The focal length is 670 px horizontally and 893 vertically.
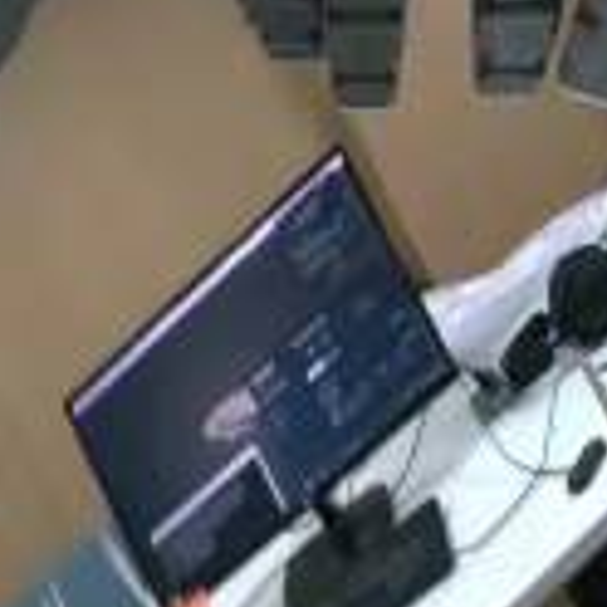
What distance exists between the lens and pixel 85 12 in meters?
2.775

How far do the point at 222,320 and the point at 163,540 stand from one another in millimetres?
281

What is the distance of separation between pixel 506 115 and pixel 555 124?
202 mm

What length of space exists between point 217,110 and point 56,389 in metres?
1.114

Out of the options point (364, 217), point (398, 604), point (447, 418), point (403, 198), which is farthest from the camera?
point (403, 198)

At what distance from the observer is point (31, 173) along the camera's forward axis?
279.4 cm

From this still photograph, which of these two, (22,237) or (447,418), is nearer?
(447,418)

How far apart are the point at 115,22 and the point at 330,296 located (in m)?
2.102

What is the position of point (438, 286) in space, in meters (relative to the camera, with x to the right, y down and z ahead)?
(0.532, -0.049, 2.652)

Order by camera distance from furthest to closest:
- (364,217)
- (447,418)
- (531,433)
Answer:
(447,418), (364,217), (531,433)

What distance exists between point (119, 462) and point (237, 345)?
23.9 centimetres

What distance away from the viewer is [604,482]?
0.713m

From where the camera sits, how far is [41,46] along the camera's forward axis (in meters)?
2.775

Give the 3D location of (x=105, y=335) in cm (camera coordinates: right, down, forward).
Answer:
(-83.3, 10.3, 283.5)

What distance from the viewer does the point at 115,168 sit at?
9.212 ft

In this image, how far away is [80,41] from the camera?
2.778m

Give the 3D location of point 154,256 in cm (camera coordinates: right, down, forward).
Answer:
(-62.5, -14.4, 283.3)

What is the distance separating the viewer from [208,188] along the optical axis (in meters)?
2.838

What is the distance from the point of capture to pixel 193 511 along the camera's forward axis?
3.462 feet

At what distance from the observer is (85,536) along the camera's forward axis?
112.10 inches

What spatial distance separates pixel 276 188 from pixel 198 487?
6.234 feet

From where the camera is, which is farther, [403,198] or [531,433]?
[403,198]
